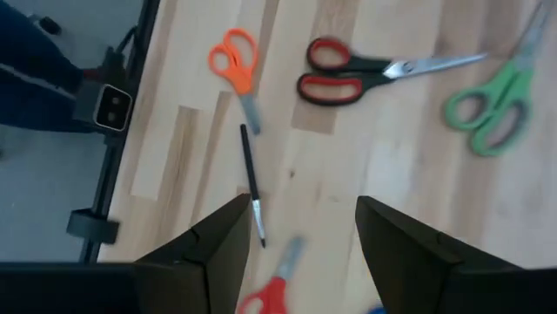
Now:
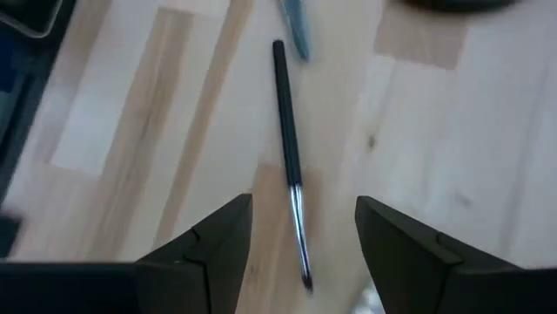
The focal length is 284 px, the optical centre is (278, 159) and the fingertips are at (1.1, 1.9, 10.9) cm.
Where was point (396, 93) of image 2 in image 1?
[303, 148]
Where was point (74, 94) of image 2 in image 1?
[138, 156]
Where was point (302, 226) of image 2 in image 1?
[259, 218]
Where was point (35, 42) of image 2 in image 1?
[117, 132]
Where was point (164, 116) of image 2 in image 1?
[187, 167]
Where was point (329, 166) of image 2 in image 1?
[270, 189]
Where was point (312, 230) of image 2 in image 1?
[264, 220]
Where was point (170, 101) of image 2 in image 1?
[189, 159]
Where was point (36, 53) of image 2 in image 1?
[116, 136]
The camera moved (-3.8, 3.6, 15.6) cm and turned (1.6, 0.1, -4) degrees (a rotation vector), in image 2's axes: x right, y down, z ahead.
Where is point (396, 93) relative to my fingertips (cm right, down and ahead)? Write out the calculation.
Same point in image 1: (303, 148)
Lens distortion: small
Without the rotation = (303, 148) rotated by (-1.6, -0.1, 4) degrees = (303, 158)
Disparity in x = 303 - 396 = -93 px
Pixels from centre = 303 - 278 = 25 px
Depth = (focal length * move right - pixels from centre * move ahead) / disparity = (284 * (-3.8) - 25 * 15.6) / (-93) = (-1079.2 - 390) / (-93) = -1469.2 / (-93) = 15.8 cm
Right of the camera = (x - centre x) * depth / focal length = (396 - 278) * 15.8 / 284 = 6.6 cm
Down from the camera = (y - centre y) * depth / focal length = (93 - 159) * 15.8 / 284 = -3.7 cm
Offset = (right, down, depth) - fingertips = (6.6, -3.7, 15.8) - (1.1, 1.9, 10.9) = (5.5, -5.6, 4.9) cm
If I closed now, would that point be between the fingertips? no
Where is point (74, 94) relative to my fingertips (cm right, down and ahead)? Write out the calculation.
Same point in image 1: (138, 156)
Lens distortion: small
Without the rotation = (138, 156) rotated by (-1.6, -0.1, 4) degrees = (138, 154)
Disparity in x = 138 - 74 = 64 px
Pixels from centre = 138 - 278 = -140 px
Depth = (focal length * move right - pixels from centre * move ahead) / disparity = (284 * (-3.8) - (-140) * 15.6) / 64 = (-1079.2 - (-2184)) / 64 = 1104.8 / 64 = 17.3 cm
Right of the camera ≈ -12.7 cm
Down from the camera ≈ -4.0 cm
Offset = (right, down, depth) - fingertips = (-12.7, -4.0, 17.3) - (1.1, 1.9, 10.9) = (-13.8, -5.9, 6.4) cm
If I closed now, would that point be between the fingertips? no
